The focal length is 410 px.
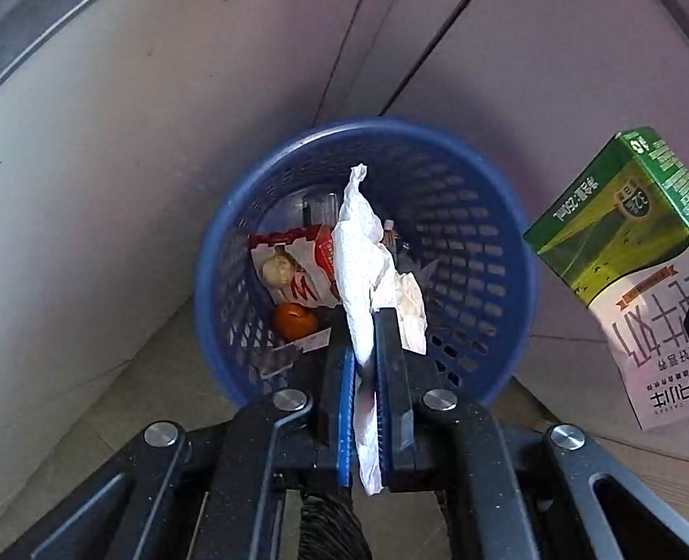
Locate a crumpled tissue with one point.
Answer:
(361, 248)

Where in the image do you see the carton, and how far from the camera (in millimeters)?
[655, 261], 111 millimeters

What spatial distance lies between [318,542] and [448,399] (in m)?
0.586

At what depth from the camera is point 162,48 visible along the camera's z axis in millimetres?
117

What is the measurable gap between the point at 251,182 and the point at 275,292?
8.64 inches

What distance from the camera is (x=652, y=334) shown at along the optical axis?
0.405ft

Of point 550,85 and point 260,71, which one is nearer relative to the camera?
point 260,71

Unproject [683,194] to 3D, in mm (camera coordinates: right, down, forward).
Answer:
(114, -24, 102)

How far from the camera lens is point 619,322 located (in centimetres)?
13.5

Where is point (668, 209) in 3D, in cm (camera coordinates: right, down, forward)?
(10.3, -1.8, 10.0)

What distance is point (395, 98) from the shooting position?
1.193 ft

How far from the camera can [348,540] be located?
1.773ft

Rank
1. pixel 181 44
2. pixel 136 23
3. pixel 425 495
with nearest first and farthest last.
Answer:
pixel 136 23 < pixel 181 44 < pixel 425 495

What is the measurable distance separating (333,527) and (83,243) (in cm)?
57.2

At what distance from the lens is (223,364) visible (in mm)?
258

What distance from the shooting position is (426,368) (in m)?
0.094

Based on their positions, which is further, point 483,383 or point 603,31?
point 483,383

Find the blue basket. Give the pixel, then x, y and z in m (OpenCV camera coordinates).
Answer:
(488, 221), at (0.119, -0.046, 0.323)

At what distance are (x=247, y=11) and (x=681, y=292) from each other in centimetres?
19.7

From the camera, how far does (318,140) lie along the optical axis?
253 millimetres
